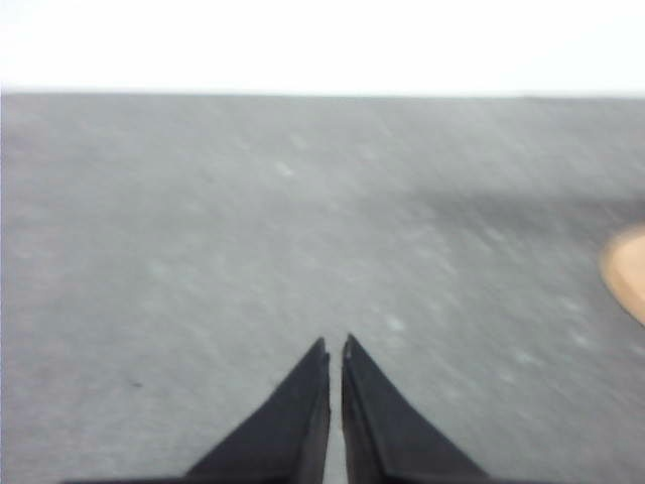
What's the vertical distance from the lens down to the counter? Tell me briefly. The camera is at 20.6 centimeters.
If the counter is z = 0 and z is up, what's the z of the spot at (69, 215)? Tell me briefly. It's 0.0 centimeters up.
